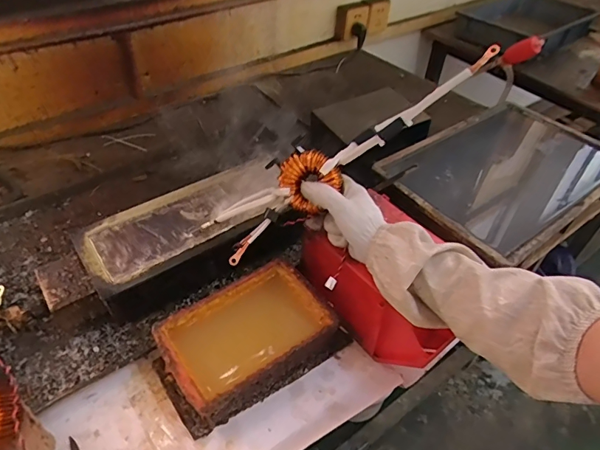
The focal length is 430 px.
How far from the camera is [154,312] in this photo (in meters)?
0.605

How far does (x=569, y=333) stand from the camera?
13.94 inches

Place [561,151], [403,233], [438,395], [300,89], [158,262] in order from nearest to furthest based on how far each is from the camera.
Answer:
1. [403,233]
2. [158,262]
3. [561,151]
4. [300,89]
5. [438,395]

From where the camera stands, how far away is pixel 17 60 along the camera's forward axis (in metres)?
0.817

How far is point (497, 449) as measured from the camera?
1.199m

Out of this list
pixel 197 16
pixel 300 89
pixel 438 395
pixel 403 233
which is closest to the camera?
pixel 403 233

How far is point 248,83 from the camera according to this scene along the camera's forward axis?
112.2 centimetres

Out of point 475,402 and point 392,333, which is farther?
point 475,402

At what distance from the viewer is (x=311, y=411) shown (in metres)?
0.519

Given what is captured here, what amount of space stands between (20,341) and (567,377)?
0.636m

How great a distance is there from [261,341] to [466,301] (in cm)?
26.8

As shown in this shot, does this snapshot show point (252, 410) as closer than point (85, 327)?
Yes

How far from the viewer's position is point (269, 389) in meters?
0.528

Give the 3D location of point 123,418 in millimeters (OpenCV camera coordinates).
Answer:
(-211, 231, 510)

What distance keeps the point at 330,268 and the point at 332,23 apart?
976mm

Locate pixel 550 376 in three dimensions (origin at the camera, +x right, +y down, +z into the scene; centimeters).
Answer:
(21.2, 12.8, 36.0)

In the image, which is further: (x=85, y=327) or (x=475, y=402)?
(x=475, y=402)

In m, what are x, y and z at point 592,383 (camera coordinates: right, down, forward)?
(0.232, 0.126, 0.338)

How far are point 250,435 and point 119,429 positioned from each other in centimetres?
15.4

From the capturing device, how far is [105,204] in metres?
0.768

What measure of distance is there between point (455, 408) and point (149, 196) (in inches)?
41.70

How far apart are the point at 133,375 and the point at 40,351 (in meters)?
0.135

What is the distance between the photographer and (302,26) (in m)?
1.221
